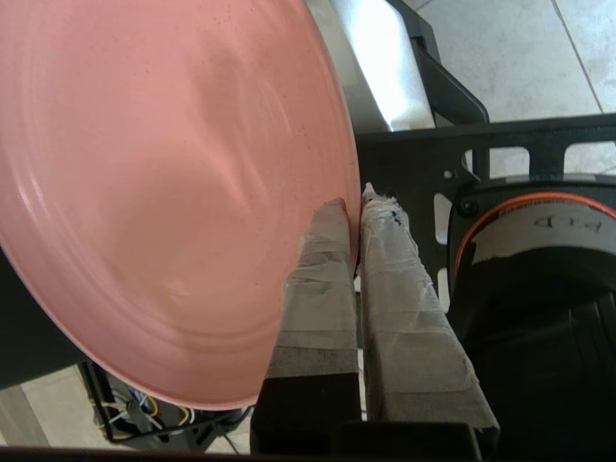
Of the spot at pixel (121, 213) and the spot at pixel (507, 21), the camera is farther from the spot at pixel (507, 21).
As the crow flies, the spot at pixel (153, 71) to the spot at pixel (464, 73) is 0.64 m.
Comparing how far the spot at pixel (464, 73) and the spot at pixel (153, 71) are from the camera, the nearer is the spot at pixel (153, 71).
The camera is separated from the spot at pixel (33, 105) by 0.19 m.
